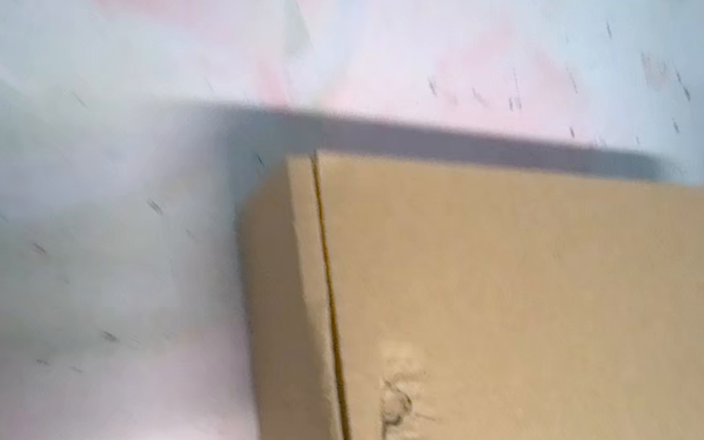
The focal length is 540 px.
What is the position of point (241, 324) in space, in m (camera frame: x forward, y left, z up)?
(0.202, 0.043, -0.038)

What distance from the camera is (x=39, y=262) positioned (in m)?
0.171

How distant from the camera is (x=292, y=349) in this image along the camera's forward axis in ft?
0.565

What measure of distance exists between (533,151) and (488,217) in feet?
0.412

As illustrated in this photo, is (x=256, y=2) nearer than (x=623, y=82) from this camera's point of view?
Yes

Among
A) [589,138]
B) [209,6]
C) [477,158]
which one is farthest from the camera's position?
[589,138]

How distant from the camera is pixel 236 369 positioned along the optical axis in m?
0.195

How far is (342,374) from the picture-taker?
6.29 inches

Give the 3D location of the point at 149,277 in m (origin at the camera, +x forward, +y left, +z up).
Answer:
(0.189, 0.074, -0.020)

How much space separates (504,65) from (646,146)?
12.2 centimetres

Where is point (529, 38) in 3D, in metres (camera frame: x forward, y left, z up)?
(0.349, -0.097, 0.090)

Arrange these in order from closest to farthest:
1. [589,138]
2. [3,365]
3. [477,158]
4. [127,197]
[3,365] < [127,197] < [477,158] < [589,138]

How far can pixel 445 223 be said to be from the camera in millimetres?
199

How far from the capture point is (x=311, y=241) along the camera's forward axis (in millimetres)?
170

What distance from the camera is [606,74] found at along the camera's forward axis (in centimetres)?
38.1

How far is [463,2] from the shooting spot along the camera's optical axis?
32.5 cm

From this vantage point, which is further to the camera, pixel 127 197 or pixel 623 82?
pixel 623 82

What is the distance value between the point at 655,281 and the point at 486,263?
0.101m

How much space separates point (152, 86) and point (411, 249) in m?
0.114

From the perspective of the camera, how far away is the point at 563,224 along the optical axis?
23.4cm

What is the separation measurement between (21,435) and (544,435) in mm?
180

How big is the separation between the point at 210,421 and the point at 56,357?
0.185 feet
